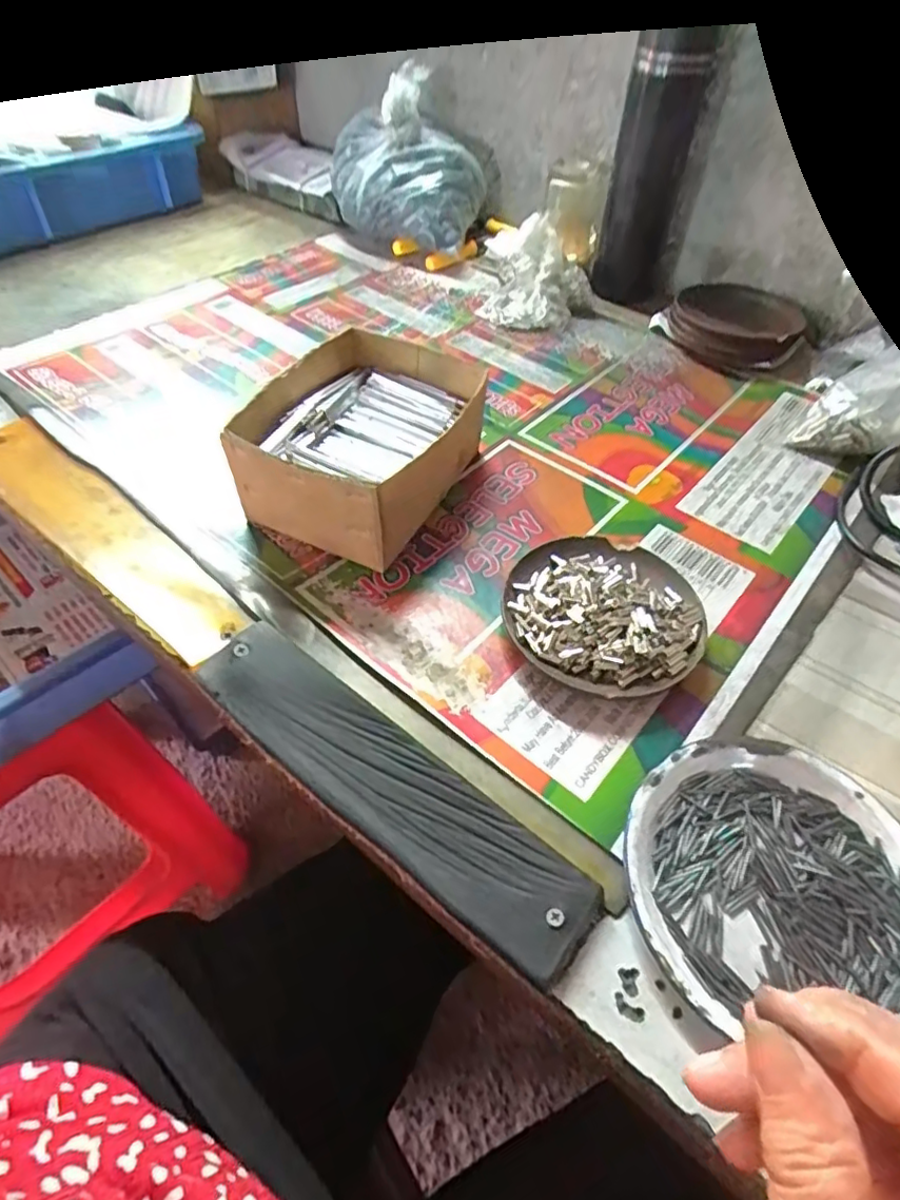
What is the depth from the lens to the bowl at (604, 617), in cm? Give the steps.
Edges: (502, 615), (706, 616)
Real size parallel to the image plane ~ 12.0 cm
Size in the image = sqrt((706 - 502)**2 + (616 - 615)**2) = 204 px
Focal length ~ 630 px
Depth = focal length * real size / size in the image = 630 * 12.0 / 204 = 37.1 cm
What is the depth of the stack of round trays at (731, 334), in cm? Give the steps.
Edges: (661, 311), (796, 351)
Real size parallel to the image plane ~ 13.3 cm
Size in the image = sqrt((796 - 661)**2 + (351 - 311)**2) = 141 px
Depth = focal length * real size / size in the image = 630 * 13.3 / 141 = 59.4 cm
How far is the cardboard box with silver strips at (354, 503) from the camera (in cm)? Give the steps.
Edges: (249, 401), (458, 481)
Real size parallel to the image plane ~ 15.1 cm
Size in the image = sqrt((458 - 249)**2 + (481 - 401)**2) = 224 px
Depth = focal length * real size / size in the image = 630 * 15.1 / 224 = 42.5 cm
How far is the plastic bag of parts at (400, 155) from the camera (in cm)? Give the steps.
Edges: (411, 59), (411, 243)
Real size parallel to the image plane ~ 19.9 cm
Size in the image = 243 - 59 = 184 px
Depth = focal length * real size / size in the image = 630 * 19.9 / 184 = 68.1 cm
